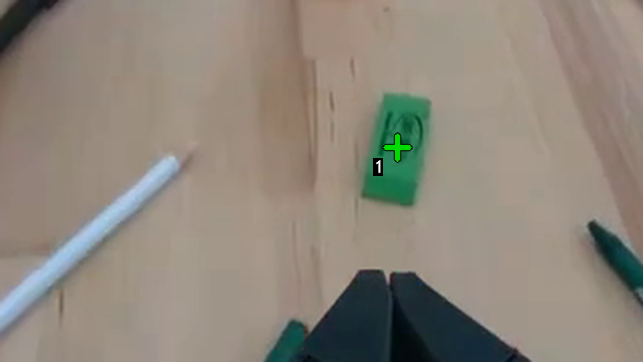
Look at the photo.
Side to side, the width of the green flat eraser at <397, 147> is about 0.020 m.
